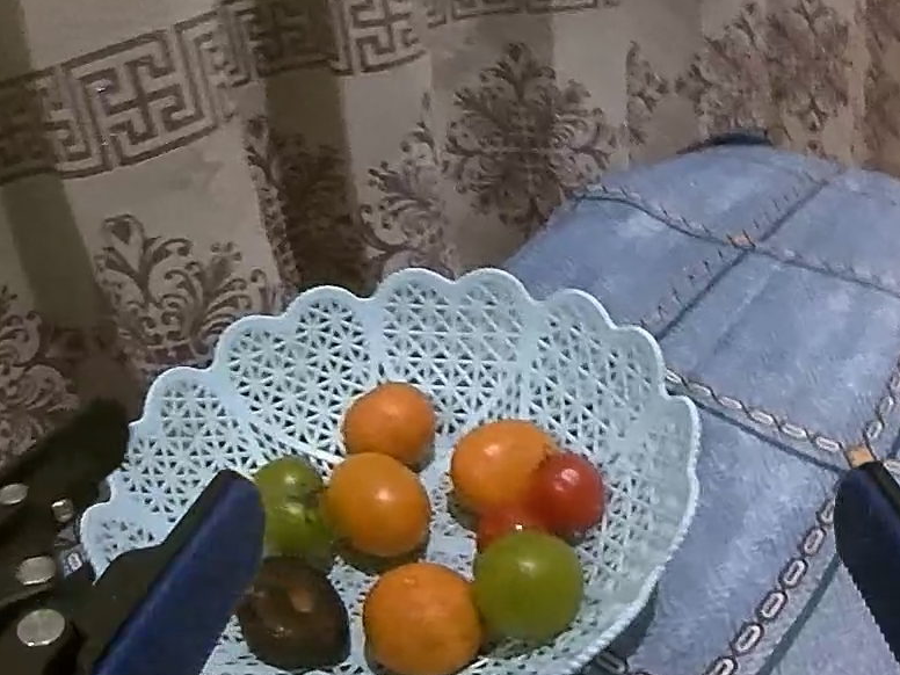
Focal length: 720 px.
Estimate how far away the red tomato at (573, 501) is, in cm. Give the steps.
Actual size: about 2.8 cm
Edges: (540, 465), (594, 524)
Size in pixels = sqrt((594 - 540)^2 + (524 - 465)^2) = 80 px
Depth = focal length * actual size / size in pixels = 720 * 2.8 / 80 = 25.2 cm
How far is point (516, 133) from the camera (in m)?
0.494
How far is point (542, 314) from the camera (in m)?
0.305
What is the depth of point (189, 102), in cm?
26.0
